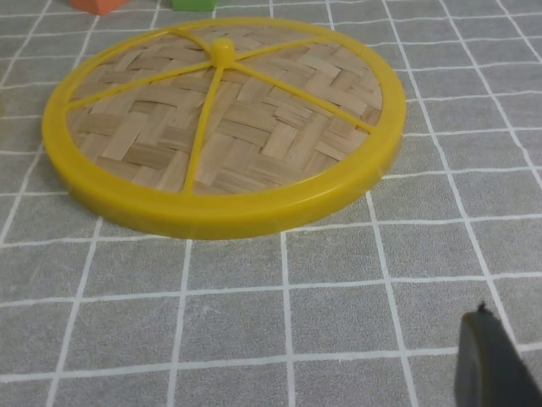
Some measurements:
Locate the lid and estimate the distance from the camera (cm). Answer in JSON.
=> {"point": [256, 132], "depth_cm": 32}
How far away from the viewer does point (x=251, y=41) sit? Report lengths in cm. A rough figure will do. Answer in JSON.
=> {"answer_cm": 39}
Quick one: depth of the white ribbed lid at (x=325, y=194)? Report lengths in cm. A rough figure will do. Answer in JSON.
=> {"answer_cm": null}
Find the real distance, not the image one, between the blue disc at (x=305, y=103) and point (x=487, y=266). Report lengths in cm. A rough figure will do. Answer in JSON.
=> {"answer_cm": null}
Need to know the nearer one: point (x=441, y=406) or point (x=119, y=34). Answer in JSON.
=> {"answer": "point (x=441, y=406)"}
